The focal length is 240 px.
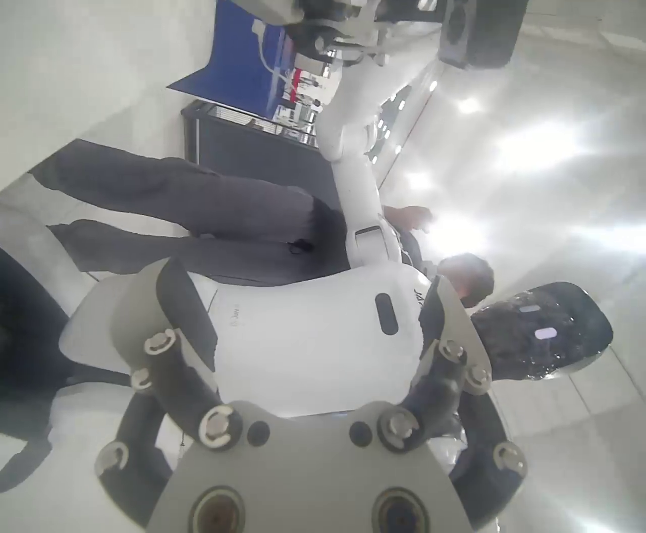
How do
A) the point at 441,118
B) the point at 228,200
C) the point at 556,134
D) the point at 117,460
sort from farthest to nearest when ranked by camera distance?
the point at 441,118
the point at 556,134
the point at 228,200
the point at 117,460

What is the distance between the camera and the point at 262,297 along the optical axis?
0.398 metres

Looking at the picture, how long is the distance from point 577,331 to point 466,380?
1.671ft

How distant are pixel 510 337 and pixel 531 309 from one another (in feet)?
0.262

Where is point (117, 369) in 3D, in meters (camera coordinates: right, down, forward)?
(-0.247, 0.131, 0.292)

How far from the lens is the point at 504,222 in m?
3.745

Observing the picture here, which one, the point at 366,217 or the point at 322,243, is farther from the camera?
the point at 322,243

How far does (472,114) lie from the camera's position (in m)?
4.399

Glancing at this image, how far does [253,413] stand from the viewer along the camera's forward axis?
0.209 ft

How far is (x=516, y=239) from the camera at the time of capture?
3.614m

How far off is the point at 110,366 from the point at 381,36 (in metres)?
0.458

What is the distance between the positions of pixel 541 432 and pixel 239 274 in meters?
4.209

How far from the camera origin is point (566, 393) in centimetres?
275.7

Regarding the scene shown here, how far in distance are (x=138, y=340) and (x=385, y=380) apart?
0.300m

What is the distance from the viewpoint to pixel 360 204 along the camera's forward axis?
0.548m

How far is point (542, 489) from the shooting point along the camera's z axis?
2.411 metres

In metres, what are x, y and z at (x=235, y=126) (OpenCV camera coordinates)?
(-0.657, -1.179, 2.008)

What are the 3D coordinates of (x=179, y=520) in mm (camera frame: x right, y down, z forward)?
(-27, 52, 45)

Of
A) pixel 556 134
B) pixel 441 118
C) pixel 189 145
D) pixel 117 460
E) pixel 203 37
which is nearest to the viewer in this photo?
pixel 117 460

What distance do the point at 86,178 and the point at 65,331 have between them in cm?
61.5

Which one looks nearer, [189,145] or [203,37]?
[203,37]

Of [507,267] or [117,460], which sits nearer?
[117,460]

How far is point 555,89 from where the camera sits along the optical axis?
10.741 ft
